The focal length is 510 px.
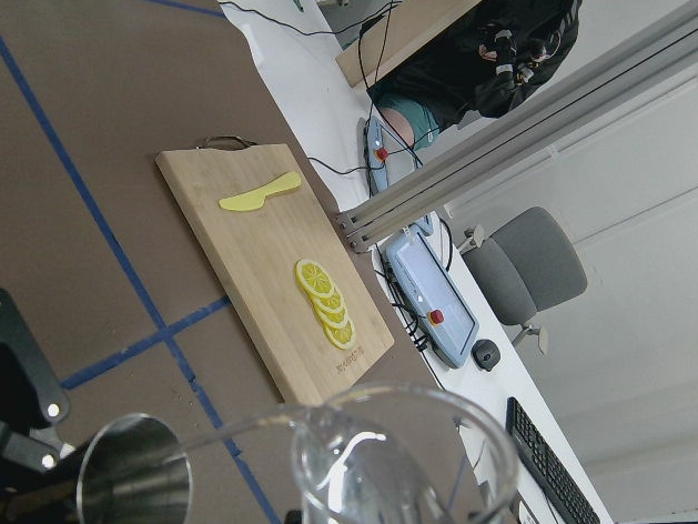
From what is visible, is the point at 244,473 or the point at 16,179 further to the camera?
the point at 244,473

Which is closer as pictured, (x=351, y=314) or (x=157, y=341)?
(x=157, y=341)

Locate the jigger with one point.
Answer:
(131, 481)

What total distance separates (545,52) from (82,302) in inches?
45.90

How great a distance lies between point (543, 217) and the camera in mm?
2157

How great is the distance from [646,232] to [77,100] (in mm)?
2463

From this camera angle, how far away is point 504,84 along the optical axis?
127.8cm

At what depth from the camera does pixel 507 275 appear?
2248 millimetres

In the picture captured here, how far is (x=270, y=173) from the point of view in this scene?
26.63 inches

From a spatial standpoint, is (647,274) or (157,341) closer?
(157,341)

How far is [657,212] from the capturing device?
2.308 metres

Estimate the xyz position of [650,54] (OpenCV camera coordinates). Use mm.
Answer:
(334, -229, 564)

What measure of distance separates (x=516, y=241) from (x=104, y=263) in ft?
6.624

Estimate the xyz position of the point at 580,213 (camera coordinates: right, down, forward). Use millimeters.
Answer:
(1106, -230, 2447)

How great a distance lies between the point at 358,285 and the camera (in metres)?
0.731

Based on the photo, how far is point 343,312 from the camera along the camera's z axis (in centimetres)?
65.4

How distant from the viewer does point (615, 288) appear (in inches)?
97.60

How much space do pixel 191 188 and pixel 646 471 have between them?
2.412 meters
